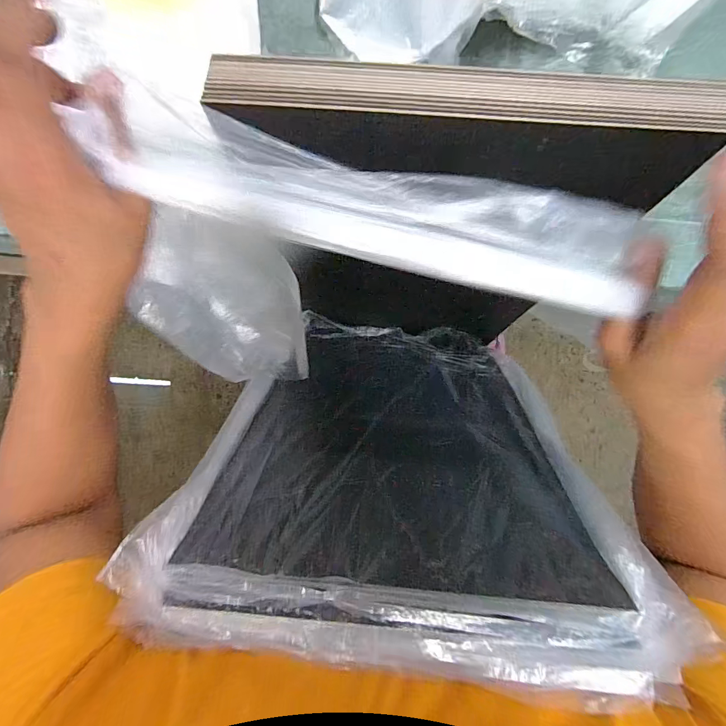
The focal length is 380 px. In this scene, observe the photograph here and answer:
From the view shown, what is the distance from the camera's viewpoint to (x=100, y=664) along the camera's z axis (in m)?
0.196

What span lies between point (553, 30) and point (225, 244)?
346 mm

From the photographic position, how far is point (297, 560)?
21.8 cm

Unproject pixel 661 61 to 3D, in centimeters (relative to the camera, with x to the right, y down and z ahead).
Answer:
(28.0, -28.3, 35.3)

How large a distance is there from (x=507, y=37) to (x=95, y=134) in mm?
375

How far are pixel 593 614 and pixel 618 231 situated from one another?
19.5 centimetres

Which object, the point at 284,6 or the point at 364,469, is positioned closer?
the point at 364,469

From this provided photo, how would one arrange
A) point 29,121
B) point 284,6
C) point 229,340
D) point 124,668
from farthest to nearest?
point 284,6
point 229,340
point 124,668
point 29,121

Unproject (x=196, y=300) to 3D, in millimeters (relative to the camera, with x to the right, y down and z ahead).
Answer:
(-131, -49, 305)

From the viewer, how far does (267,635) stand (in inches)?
7.96

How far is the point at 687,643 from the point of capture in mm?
192

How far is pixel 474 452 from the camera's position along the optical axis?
30.7 centimetres

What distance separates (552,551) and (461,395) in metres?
0.180

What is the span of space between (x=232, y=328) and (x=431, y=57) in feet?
0.998

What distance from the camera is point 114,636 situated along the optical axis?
0.676ft

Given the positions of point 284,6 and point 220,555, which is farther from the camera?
point 284,6

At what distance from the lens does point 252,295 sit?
336 millimetres

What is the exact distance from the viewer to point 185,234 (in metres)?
0.283

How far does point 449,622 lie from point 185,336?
0.264m

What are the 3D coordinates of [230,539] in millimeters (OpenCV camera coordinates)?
(-79, 105, 231)

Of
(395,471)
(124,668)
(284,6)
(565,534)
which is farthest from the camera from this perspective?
(284,6)

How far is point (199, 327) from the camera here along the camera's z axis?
0.313 m

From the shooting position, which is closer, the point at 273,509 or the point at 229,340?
the point at 273,509
